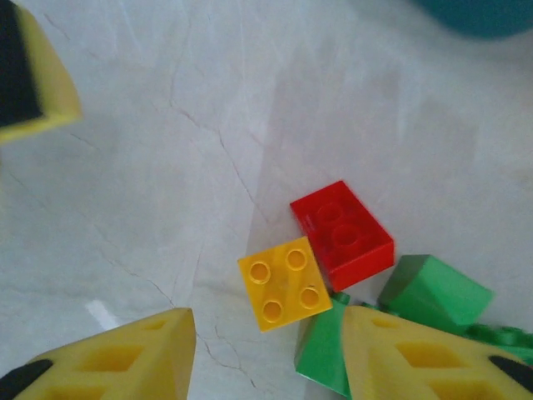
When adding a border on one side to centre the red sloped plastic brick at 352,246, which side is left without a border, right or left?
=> left
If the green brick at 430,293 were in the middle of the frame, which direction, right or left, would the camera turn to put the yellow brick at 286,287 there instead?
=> left
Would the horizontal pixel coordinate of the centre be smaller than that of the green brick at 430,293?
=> yes
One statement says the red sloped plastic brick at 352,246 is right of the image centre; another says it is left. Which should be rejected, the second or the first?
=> the second
